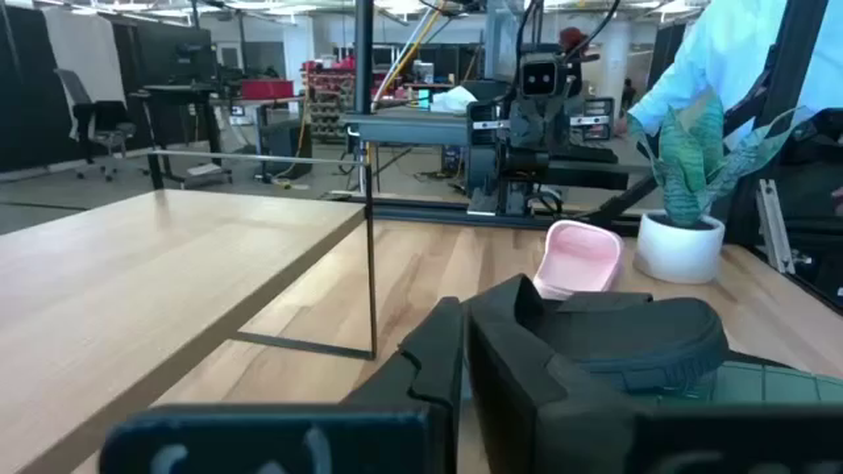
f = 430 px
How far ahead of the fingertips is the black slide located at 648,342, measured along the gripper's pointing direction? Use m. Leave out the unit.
0.13
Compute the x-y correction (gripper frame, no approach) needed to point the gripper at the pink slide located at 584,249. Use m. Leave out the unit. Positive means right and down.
(+0.17, +0.12)
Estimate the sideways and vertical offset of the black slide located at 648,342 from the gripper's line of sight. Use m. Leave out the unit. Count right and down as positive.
(+0.13, +0.09)
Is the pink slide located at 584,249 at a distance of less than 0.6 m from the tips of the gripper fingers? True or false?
true
